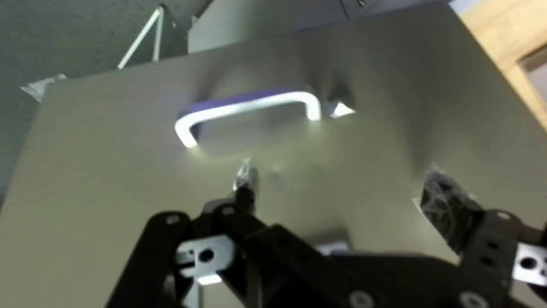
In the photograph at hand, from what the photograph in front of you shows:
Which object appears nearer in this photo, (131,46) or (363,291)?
(363,291)

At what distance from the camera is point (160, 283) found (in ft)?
0.262

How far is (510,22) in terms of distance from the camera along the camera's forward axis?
43.1cm

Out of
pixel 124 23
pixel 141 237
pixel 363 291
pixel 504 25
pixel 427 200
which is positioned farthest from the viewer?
pixel 124 23

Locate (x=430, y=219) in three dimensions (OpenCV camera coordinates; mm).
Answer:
(76, 31, 153)

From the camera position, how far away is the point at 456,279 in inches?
3.05

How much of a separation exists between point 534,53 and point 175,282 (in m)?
0.610

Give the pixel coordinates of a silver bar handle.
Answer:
(248, 107)

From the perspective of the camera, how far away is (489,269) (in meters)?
0.082

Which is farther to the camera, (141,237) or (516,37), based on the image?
(516,37)

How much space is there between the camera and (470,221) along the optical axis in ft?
0.408

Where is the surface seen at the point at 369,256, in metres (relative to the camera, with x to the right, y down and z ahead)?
(0.028, 0.031, 0.096)

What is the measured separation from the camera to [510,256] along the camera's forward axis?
0.087 m

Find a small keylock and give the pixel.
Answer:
(342,109)

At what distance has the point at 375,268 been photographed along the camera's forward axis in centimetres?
9.0

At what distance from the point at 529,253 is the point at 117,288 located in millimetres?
132

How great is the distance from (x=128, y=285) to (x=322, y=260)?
5.0 cm

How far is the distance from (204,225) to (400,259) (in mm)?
67

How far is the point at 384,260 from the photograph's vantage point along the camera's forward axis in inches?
3.69
